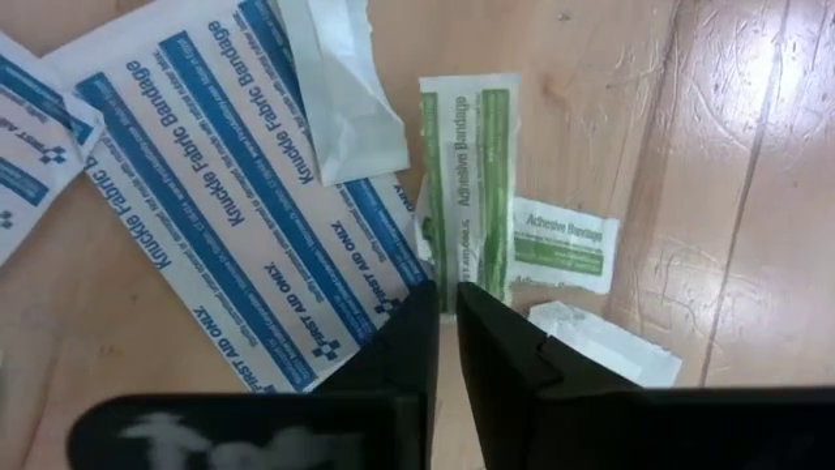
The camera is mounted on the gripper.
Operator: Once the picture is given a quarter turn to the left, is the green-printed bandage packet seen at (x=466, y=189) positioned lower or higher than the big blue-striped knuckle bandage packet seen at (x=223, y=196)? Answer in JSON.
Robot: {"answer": "higher"}
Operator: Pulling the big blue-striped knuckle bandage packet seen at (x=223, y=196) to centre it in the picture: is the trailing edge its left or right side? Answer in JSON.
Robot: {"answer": "left"}
